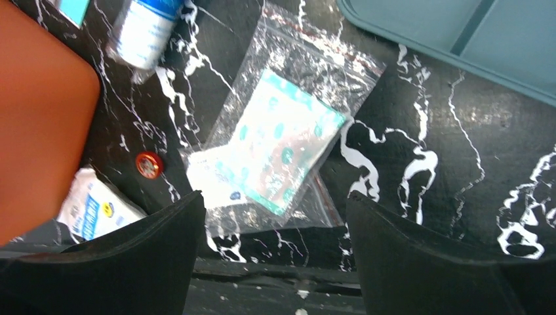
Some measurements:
side offset the teal tray @ (x=491, y=36): 12.2 cm right
the teal tray @ (x=491, y=36) z distance from camera: 15.7 cm
